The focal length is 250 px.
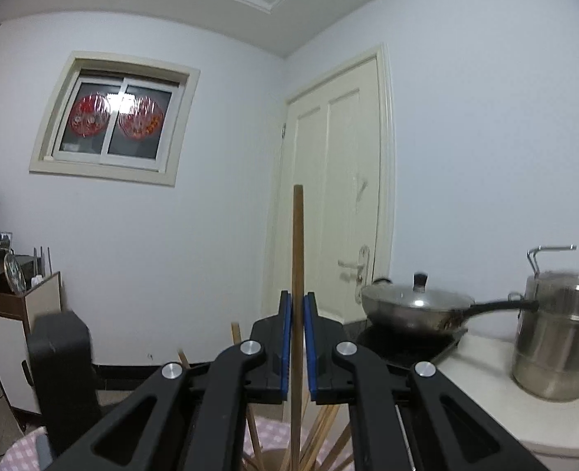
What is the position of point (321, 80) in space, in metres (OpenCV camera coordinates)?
(0.195, -0.970, 1.372)

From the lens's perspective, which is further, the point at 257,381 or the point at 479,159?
the point at 479,159

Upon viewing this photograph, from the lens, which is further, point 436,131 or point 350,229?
point 350,229

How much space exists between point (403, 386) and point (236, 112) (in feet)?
5.995

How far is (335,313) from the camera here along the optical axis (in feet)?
3.793

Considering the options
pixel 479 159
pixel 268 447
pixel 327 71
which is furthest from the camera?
pixel 327 71

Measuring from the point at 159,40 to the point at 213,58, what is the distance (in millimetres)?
461

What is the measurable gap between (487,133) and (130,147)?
1.825 meters

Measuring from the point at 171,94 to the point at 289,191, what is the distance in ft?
3.524

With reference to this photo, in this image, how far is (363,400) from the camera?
0.052 metres

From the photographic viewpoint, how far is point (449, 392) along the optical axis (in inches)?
1.94

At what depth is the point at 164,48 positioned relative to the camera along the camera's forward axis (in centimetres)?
127.0

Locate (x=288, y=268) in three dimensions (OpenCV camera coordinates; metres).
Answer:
(-0.008, 0.199, 1.517)

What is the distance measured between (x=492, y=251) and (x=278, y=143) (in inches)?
58.63

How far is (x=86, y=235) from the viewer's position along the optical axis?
112.7cm

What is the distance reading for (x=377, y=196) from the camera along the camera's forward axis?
101.6cm

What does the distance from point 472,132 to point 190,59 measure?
1.759m

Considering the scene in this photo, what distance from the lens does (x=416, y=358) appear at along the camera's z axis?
42.8 cm

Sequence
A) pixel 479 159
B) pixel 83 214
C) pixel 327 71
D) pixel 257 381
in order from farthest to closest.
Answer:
pixel 327 71, pixel 83 214, pixel 479 159, pixel 257 381

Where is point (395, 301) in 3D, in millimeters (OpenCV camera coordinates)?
(232, 144, 511)

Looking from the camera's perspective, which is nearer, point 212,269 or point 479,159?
point 479,159

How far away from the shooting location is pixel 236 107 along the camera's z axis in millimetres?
1598

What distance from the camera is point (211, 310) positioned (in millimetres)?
1550
